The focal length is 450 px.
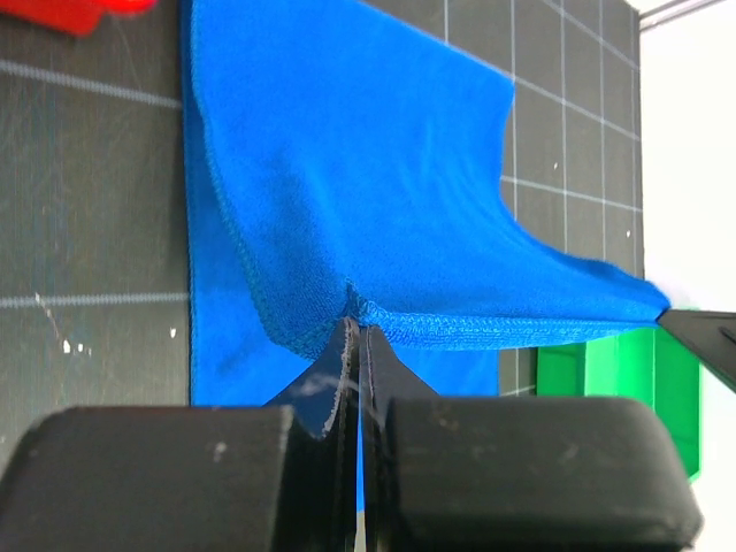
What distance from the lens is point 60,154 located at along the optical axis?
0.217 metres

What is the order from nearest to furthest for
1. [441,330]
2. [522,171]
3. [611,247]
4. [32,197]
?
[441,330], [32,197], [522,171], [611,247]

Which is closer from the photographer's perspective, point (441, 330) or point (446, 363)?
point (441, 330)

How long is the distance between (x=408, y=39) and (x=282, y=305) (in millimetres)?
274

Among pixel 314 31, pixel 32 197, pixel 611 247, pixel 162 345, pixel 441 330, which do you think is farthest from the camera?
pixel 611 247

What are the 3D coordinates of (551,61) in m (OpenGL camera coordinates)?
(0.210, 0.250, -0.516)

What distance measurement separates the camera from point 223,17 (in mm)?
261

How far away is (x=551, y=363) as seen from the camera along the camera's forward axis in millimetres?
474

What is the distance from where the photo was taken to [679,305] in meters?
0.700

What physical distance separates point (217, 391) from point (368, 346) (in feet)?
0.582

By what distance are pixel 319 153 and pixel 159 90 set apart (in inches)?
3.90

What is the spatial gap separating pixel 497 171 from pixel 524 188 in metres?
0.061

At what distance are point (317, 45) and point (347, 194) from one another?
0.103m

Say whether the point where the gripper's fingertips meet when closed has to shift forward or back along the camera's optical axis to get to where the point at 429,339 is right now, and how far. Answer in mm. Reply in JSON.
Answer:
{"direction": "forward", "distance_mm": 29}

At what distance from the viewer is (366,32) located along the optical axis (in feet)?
1.081

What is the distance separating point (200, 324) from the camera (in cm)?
25.8

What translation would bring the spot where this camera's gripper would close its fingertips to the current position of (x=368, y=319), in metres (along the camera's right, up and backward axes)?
(0.003, 0.004, -0.006)

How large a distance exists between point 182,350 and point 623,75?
0.701m

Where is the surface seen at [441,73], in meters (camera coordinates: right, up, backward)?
(0.061, 0.175, -0.382)

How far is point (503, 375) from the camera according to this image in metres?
0.446

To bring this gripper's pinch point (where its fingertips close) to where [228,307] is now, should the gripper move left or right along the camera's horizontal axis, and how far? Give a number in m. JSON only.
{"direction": "left", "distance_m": 0.080}

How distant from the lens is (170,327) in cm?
24.9

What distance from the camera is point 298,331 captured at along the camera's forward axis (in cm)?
17.4

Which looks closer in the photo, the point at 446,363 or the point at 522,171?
the point at 446,363

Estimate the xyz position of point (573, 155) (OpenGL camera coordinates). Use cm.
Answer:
(24.8, 14.9, -54.5)

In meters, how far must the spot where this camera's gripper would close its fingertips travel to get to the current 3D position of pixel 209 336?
0.144

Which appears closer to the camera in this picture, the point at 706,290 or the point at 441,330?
the point at 441,330
